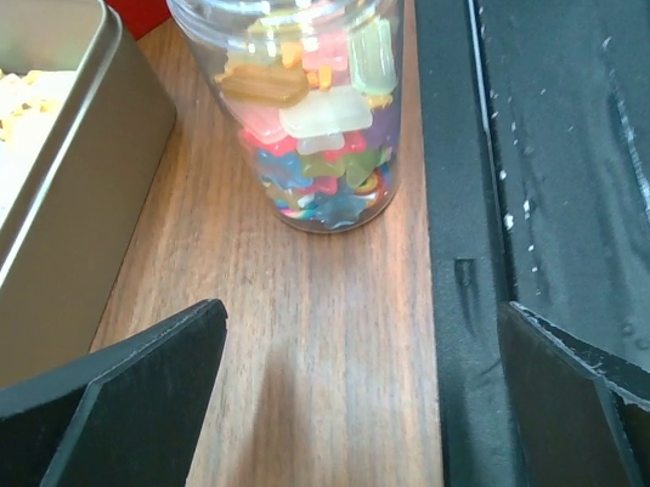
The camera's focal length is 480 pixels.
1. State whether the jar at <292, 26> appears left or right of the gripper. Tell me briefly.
From the hand's current position, the jar at <292, 26> is to the left.
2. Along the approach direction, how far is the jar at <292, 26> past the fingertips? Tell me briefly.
The gripper's remaining advance to be level with the jar at <292, 26> is 3.6 cm.
